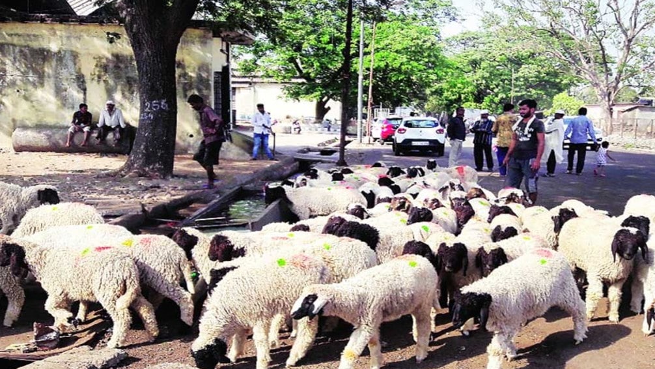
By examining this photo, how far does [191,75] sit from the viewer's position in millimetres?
17685

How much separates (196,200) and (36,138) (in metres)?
8.73

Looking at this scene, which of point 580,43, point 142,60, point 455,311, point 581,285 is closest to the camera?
point 455,311

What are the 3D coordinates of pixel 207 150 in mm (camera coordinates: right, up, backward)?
(-2273, 647, -11634)

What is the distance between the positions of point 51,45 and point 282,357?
15617mm

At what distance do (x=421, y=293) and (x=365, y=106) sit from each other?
1722 inches

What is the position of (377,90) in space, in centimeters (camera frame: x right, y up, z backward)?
(317, 586, -3855)

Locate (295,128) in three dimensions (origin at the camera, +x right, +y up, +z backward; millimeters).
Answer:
(-2079, 3711, -40494)

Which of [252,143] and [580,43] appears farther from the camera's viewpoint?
[580,43]

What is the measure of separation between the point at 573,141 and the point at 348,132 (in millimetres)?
27164

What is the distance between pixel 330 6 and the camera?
3075cm

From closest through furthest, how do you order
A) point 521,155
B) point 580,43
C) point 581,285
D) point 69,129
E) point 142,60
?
point 581,285 → point 521,155 → point 142,60 → point 69,129 → point 580,43

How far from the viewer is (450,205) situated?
27.7 ft

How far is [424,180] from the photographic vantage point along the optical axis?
1079cm

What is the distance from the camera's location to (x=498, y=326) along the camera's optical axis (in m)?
4.60

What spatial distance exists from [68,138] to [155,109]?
577 cm

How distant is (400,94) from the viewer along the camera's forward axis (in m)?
38.5

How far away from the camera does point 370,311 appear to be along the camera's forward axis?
453 centimetres

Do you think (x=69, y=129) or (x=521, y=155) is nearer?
(x=521, y=155)

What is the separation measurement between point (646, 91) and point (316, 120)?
2324cm

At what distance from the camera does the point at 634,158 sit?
23251 millimetres

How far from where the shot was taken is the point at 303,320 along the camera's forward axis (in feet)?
15.9

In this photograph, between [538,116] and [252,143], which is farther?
[252,143]
